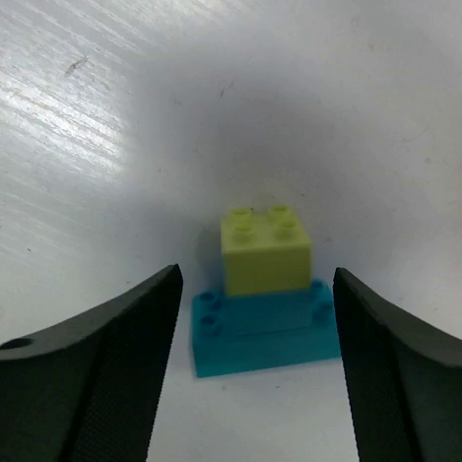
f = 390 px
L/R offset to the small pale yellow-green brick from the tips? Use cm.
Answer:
right: 0.4
